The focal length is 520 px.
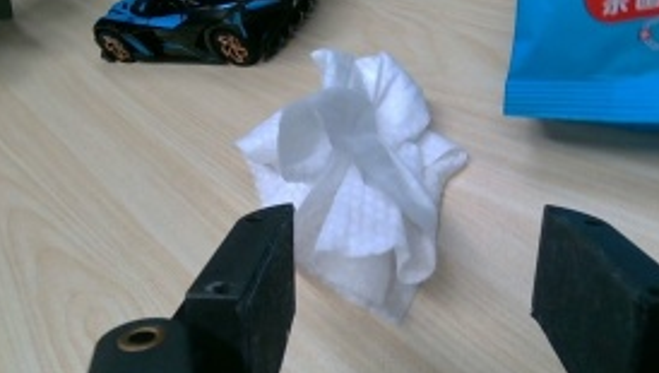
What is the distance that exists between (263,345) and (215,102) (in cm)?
19.8

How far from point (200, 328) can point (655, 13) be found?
13.8cm

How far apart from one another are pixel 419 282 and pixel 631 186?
0.237 ft

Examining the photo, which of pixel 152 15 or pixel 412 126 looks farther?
pixel 152 15

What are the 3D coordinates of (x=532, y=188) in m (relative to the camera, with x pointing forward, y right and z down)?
(0.164, 0.065, 0.001)

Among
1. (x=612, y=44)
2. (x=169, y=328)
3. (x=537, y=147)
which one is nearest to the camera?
(x=169, y=328)

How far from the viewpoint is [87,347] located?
0.185 metres

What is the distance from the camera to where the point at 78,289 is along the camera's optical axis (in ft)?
0.672

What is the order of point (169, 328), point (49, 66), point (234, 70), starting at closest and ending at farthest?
1. point (169, 328)
2. point (234, 70)
3. point (49, 66)

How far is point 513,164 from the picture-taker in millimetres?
173

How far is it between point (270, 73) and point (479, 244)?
0.478ft

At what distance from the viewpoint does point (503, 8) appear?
231 millimetres

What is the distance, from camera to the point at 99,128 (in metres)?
0.280

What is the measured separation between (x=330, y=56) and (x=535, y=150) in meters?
0.077

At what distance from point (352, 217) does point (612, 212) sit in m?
0.078

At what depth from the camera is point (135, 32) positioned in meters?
0.291

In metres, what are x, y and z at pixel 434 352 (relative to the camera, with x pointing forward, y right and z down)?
(0.140, 0.029, 0.046)

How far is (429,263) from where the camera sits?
14.4cm

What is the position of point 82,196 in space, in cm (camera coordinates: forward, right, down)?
(24.5, -11.1, 0.5)

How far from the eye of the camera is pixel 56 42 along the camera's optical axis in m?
0.377

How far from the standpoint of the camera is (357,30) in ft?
0.853

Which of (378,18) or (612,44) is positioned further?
(378,18)

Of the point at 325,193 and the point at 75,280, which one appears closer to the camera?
the point at 325,193
